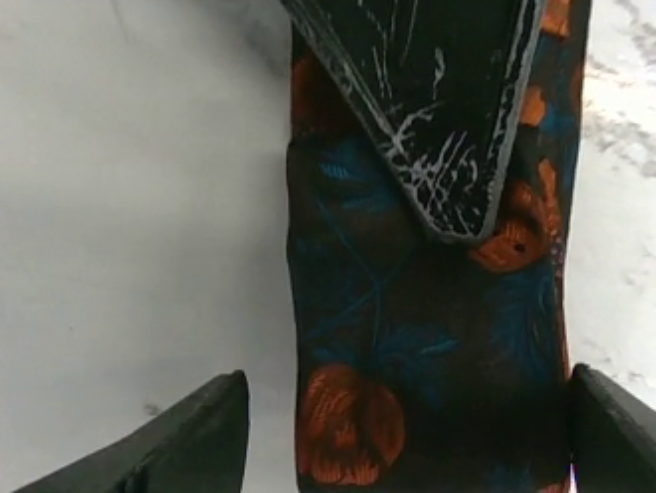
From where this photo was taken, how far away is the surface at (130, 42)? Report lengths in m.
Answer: 0.182
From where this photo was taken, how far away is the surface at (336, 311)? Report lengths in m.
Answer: 0.148
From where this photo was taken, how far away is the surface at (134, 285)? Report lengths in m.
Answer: 0.185
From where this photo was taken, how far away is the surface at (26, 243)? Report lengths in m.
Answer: 0.186
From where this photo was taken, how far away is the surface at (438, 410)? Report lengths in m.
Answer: 0.143
